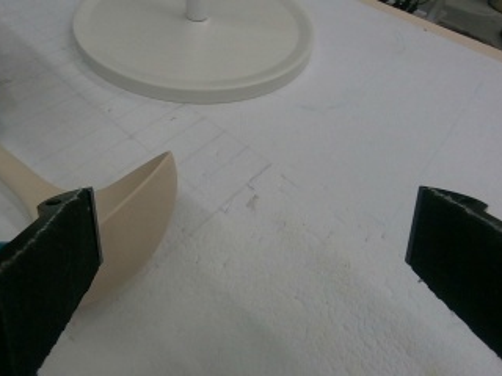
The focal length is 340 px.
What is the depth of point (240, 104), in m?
0.245
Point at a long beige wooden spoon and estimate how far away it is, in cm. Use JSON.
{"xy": [137, 199], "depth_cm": 11.9}
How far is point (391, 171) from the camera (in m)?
0.213
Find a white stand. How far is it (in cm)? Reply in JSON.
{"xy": [182, 55], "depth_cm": 25.8}
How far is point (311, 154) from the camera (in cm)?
21.8
